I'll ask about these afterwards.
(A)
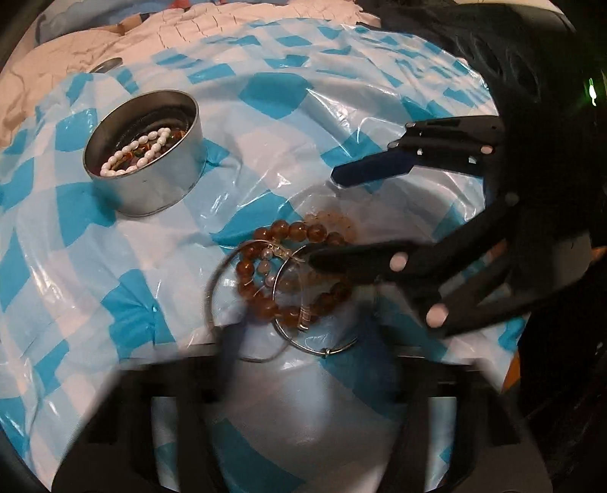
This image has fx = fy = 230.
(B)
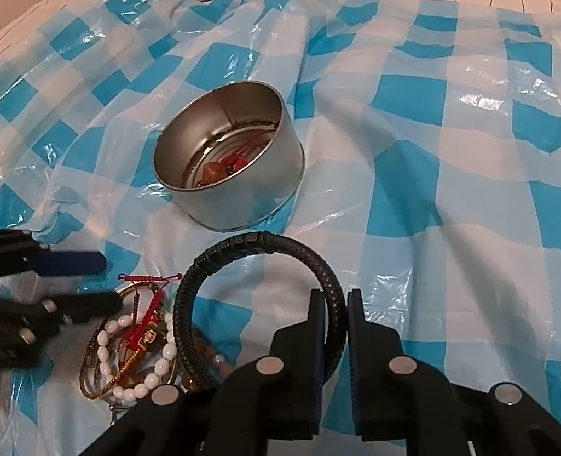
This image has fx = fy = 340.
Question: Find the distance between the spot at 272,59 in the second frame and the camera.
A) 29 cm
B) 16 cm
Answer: A

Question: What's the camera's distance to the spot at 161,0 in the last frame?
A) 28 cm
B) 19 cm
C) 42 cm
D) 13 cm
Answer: C

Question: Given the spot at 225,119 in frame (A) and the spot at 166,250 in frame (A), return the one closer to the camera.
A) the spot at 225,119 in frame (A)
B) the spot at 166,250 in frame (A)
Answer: B

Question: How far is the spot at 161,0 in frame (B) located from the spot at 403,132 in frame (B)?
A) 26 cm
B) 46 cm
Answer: B

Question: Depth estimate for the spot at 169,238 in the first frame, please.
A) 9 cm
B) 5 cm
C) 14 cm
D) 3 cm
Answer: C

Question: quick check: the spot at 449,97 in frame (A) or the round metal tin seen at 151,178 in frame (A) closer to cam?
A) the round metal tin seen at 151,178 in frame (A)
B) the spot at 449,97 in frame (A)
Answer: A

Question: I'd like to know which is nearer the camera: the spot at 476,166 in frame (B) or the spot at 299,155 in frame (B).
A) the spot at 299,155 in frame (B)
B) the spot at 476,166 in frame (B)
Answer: B

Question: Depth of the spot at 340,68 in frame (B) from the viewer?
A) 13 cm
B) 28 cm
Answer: B

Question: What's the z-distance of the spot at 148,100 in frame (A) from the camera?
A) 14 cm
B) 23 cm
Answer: A

